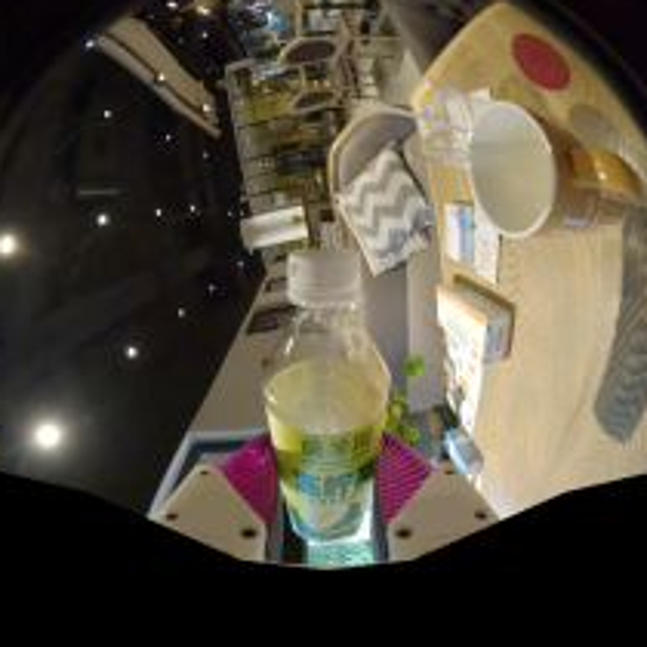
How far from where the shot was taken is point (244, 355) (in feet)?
10.778

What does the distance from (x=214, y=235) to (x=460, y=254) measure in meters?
5.383

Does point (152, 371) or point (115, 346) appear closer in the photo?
point (115, 346)

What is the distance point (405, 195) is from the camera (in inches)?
38.14

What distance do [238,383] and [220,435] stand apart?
0.754 metres

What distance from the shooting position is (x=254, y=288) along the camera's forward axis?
19.143 feet

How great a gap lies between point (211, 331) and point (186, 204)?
214.6 cm

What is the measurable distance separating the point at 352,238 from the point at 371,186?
13.97 inches

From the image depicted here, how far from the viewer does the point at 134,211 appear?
2.380 metres

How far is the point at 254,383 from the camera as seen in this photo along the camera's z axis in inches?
104.18

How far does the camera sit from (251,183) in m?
5.440

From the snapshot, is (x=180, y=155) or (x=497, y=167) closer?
(x=497, y=167)

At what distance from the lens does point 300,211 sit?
4.781 m

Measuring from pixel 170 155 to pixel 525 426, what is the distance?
4740 mm

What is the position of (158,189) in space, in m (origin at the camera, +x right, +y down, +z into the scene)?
(-2.309, -1.869, 2.867)

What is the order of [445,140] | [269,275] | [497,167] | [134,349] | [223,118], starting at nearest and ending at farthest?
1. [497,167]
2. [445,140]
3. [134,349]
4. [223,118]
5. [269,275]

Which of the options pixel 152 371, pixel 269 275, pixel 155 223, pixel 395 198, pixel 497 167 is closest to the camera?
pixel 497 167

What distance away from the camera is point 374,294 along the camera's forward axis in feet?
4.819

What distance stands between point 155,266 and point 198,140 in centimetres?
295.4

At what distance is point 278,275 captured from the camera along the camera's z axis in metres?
6.434

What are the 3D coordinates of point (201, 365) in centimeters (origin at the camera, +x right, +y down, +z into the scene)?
(-156.4, 53.1, 318.4)

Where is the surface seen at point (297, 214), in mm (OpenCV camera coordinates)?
(-503, -2076, 4809)

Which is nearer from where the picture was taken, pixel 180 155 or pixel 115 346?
pixel 115 346
